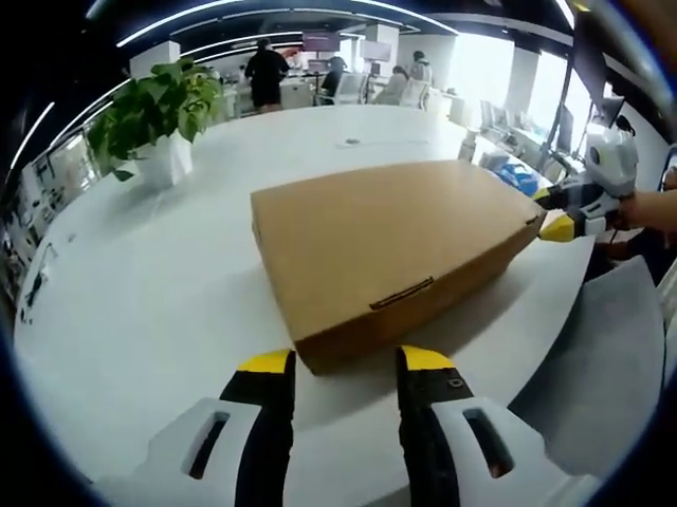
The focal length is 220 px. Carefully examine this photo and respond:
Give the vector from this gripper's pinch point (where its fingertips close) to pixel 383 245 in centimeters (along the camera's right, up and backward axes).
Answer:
(2.5, 5.4, -1.3)

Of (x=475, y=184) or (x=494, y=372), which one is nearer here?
(x=494, y=372)

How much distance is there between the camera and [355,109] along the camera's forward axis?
2.921 feet

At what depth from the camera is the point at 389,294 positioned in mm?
112

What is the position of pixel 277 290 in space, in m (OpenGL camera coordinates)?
(-0.037, -0.021, -0.114)

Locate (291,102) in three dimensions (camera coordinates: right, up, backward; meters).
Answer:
(-0.731, 1.966, -2.423)

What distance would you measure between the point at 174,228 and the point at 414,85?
3.316 metres

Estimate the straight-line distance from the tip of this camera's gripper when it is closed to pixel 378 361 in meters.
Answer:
0.080

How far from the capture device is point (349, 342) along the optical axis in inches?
4.66

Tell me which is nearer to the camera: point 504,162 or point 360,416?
point 360,416

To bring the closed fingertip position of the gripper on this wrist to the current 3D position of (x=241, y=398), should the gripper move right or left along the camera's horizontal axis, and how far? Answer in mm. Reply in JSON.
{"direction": "left", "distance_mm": 36}

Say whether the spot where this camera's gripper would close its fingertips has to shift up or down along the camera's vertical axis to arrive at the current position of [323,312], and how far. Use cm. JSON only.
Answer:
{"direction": "up", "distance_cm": 2.1}

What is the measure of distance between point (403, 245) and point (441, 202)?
0.072 metres

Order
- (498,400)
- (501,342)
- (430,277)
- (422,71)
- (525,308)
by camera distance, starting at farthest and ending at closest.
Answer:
(422,71) > (525,308) > (501,342) > (498,400) > (430,277)

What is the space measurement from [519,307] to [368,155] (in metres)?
0.428

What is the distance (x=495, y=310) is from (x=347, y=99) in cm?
287.4

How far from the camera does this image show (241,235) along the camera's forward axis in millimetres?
284

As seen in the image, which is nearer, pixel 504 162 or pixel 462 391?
pixel 462 391

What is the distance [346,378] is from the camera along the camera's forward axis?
6.66 inches

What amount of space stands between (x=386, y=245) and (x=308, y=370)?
127 mm

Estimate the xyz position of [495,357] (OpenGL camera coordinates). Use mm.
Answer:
(156, -111, -176)

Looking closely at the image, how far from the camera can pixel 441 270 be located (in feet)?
0.407

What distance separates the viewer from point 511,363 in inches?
6.59

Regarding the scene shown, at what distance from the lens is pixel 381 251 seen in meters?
0.133

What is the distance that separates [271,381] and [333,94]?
111.84 inches

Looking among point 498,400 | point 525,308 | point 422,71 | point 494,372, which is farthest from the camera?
point 422,71

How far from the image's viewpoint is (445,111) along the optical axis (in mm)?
3788
